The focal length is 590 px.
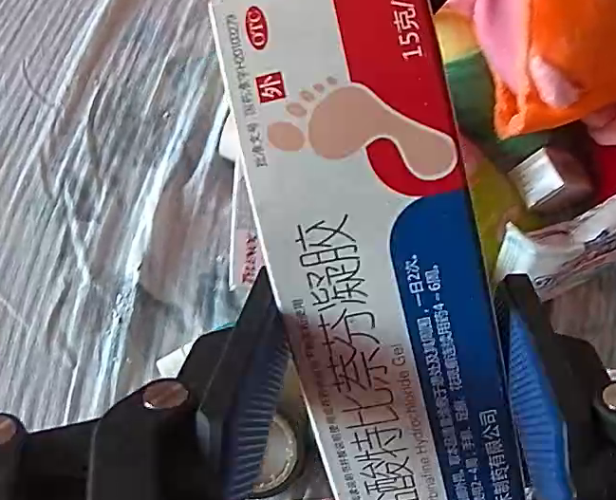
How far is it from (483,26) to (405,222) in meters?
0.224

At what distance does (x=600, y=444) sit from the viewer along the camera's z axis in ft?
0.247

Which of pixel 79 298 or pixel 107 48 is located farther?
pixel 107 48

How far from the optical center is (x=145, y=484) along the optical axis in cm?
6.8

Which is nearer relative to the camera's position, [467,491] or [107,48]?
[467,491]

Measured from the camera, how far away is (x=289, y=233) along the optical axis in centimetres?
10.5

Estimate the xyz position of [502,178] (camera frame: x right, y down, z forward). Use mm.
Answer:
(121, -42, 347)

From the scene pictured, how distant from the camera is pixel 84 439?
8.3cm

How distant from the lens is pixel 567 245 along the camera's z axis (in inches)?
12.28

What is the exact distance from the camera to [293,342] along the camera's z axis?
0.361 ft

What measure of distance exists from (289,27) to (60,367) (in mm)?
286

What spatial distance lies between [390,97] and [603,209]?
28.5 centimetres

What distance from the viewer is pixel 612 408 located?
0.074 meters

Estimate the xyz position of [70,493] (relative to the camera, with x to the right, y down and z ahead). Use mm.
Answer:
(-36, 37, 77)

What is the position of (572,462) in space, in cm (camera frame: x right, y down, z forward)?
(3.4, 3.0, 7.0)

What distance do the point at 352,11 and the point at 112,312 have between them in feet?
0.921

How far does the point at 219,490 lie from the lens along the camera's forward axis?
0.249 ft

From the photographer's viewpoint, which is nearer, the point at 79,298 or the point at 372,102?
the point at 372,102

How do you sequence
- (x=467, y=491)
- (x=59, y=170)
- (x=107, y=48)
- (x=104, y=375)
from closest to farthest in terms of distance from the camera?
(x=467, y=491) → (x=104, y=375) → (x=59, y=170) → (x=107, y=48)

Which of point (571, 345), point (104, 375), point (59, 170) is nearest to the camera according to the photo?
point (571, 345)

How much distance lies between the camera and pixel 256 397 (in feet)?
0.306

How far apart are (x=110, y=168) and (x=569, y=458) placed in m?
0.348

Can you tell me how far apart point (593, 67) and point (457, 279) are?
0.211 meters
